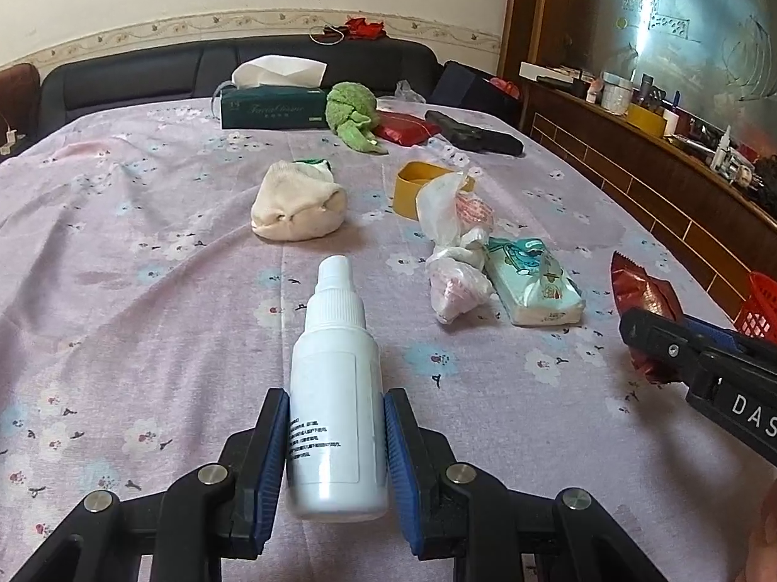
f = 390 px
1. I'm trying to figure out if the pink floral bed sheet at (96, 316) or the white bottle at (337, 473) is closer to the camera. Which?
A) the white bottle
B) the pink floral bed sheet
A
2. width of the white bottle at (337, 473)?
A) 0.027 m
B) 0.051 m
A
